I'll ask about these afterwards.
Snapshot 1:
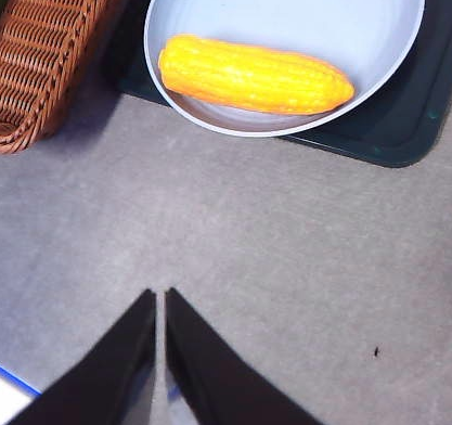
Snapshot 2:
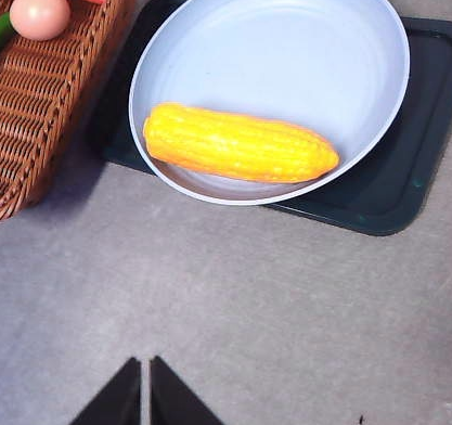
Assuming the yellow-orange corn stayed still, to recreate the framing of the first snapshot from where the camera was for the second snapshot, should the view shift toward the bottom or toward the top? toward the bottom
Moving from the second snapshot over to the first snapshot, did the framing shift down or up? down
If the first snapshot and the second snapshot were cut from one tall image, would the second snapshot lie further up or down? up
